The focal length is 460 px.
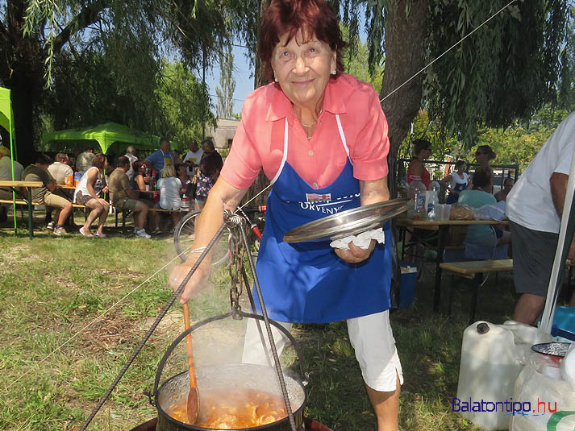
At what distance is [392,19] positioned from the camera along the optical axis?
4.99 meters

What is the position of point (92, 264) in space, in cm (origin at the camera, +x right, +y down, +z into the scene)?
(-239, 60, 556)

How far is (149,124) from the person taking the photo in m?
14.0

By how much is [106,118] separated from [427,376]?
13620 mm

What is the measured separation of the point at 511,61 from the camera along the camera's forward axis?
21.1 ft

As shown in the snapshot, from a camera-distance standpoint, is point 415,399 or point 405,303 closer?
point 415,399

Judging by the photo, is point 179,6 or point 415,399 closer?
point 415,399

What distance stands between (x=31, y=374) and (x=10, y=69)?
11.2 m

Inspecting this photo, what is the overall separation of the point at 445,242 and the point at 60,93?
1240cm

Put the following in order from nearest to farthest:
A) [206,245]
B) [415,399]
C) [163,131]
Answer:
[206,245] → [415,399] → [163,131]

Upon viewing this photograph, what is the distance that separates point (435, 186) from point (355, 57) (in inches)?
96.9

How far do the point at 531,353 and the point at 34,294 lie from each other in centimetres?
410

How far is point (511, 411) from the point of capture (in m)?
2.33

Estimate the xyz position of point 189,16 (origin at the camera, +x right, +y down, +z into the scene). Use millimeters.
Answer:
(-1637, -3311, 7590)

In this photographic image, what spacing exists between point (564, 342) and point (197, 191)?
20.2ft

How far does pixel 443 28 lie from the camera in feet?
18.1

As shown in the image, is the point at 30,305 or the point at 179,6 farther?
the point at 179,6

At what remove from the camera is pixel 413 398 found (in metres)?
2.84

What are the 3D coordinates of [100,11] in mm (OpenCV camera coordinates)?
(-3373, -3677, 8193)

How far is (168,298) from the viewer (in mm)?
4316

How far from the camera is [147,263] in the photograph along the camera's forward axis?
5829 mm

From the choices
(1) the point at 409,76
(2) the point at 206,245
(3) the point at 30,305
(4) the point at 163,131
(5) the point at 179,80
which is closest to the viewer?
(2) the point at 206,245

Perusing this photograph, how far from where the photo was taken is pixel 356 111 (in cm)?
173
